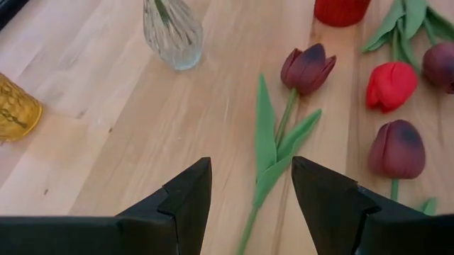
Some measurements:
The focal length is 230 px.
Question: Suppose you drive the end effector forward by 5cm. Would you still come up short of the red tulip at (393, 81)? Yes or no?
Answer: yes

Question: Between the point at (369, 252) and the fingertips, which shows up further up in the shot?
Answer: the fingertips

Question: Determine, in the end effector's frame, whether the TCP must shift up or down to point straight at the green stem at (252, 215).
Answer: down

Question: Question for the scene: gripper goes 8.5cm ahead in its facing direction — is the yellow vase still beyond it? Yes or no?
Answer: yes

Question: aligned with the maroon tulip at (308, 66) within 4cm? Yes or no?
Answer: no

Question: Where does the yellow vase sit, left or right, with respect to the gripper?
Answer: left

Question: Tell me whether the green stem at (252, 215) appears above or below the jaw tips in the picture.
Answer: below

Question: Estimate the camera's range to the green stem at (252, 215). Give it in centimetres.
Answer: 18.9cm

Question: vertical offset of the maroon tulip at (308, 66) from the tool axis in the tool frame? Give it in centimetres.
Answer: up 3.8cm

